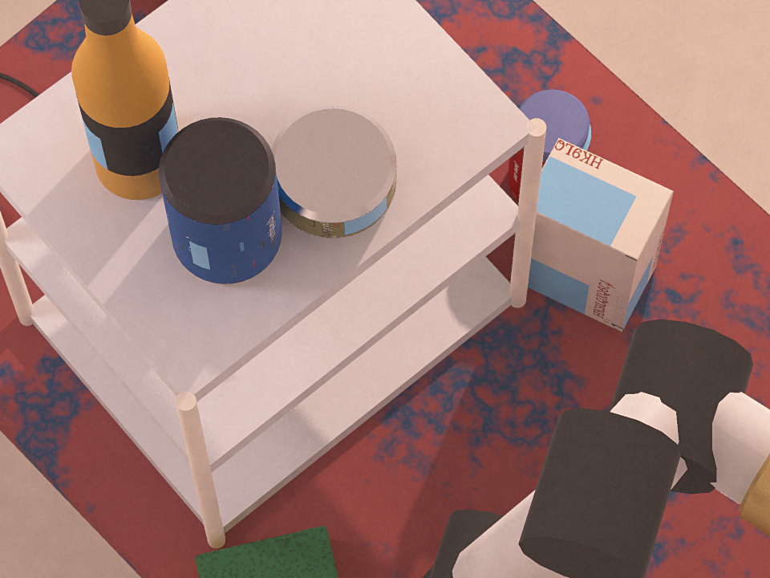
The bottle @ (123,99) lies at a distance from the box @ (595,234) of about 1.5 feet.
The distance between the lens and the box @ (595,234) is 6.6 feet.
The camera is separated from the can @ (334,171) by 5.9 feet.
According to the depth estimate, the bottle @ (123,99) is 5.6 feet from the camera.
